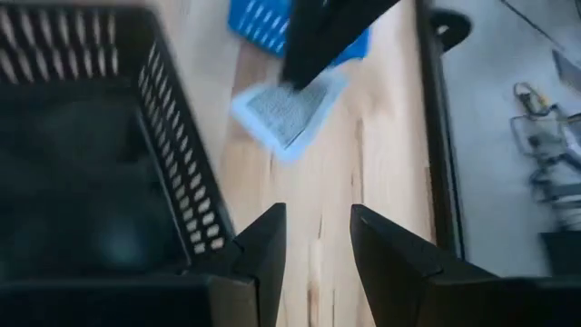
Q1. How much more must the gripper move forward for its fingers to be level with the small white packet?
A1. 0.5 centimetres

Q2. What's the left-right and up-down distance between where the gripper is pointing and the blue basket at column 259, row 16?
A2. Left: 3.5 centimetres; up: 8.1 centimetres

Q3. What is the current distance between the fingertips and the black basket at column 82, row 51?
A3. 15.6 centimetres

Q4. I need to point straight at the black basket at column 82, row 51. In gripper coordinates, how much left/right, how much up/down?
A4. Left: 12.5 centimetres; up: 5.7 centimetres

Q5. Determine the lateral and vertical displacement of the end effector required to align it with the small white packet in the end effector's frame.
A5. Left: 1.4 centimetres; up: 3.6 centimetres

